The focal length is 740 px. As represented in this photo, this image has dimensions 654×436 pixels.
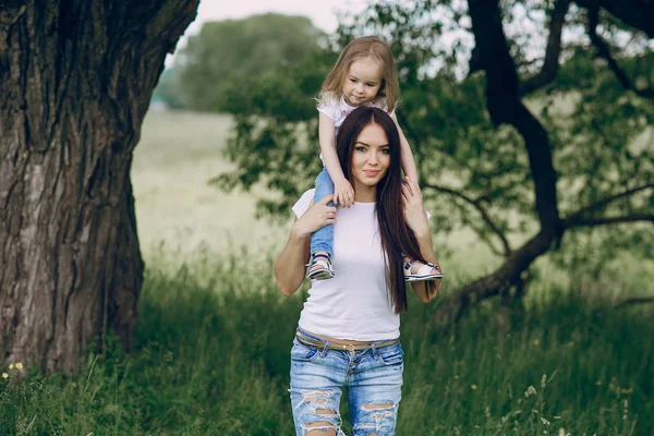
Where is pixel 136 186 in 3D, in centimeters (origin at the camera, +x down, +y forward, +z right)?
(-88, 2098, -539)

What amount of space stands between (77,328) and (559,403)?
291cm

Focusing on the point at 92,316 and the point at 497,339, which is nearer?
the point at 92,316

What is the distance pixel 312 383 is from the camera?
2.70 m

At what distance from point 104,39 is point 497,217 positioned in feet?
16.1

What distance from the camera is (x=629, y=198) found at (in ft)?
25.7

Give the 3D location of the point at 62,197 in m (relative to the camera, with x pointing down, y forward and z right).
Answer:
(-0.11, 4.04, -1.44)

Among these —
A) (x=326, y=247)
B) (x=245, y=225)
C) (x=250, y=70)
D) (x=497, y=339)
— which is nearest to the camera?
(x=326, y=247)

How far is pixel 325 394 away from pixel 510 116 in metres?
3.70

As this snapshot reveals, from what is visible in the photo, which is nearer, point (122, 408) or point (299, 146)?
point (122, 408)

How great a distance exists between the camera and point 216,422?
156 inches

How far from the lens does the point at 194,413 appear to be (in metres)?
4.02

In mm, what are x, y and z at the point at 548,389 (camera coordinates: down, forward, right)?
(1092, 4711, 1410)

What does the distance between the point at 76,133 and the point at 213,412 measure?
5.58 feet

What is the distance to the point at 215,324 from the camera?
17.6 feet

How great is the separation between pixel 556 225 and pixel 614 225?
231 centimetres

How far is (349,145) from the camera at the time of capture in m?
2.85

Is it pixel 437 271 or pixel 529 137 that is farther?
pixel 529 137

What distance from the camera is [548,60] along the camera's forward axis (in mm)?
5965

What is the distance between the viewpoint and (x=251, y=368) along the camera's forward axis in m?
4.50

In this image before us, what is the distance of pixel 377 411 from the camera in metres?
2.73

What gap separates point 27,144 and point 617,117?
546cm

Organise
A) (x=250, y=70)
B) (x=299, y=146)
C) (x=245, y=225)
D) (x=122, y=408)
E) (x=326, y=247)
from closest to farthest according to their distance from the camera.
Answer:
(x=326, y=247), (x=122, y=408), (x=299, y=146), (x=245, y=225), (x=250, y=70)
